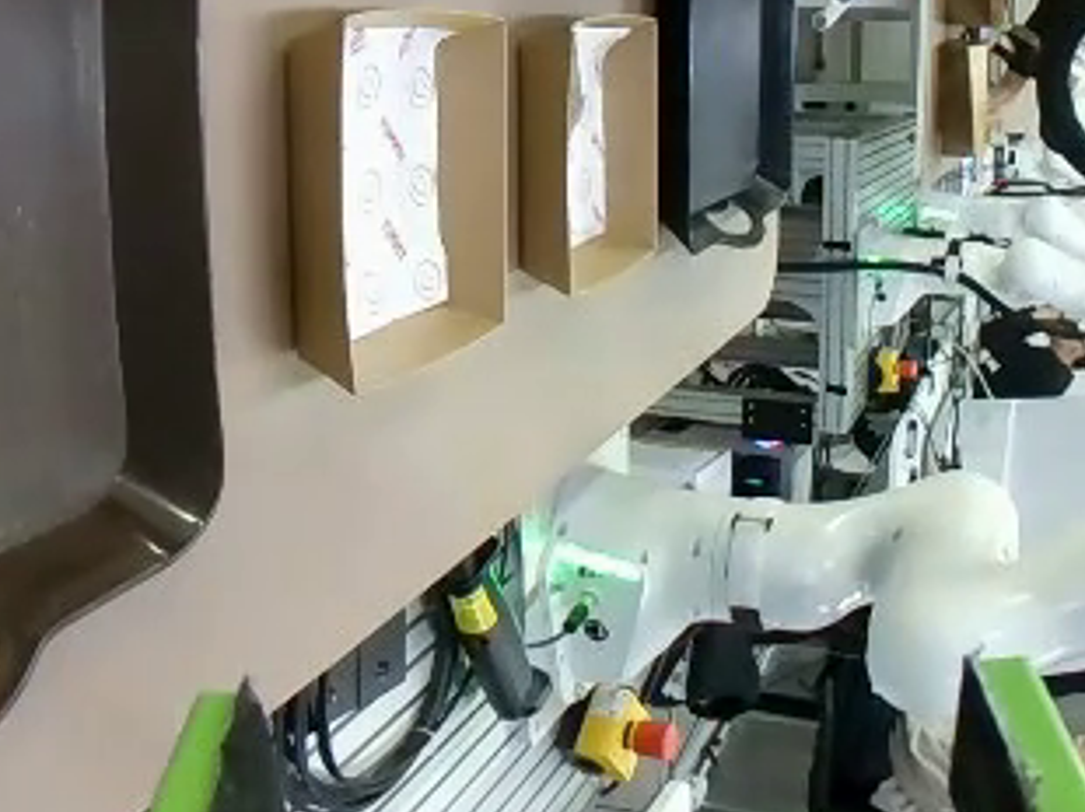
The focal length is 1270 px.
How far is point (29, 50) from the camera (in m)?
0.339
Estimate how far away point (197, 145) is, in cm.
38.2
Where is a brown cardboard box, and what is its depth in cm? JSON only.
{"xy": [474, 54], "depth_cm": 57.4}
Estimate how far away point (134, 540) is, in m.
0.379
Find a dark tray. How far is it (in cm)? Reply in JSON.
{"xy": [754, 71], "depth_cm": 102.5}
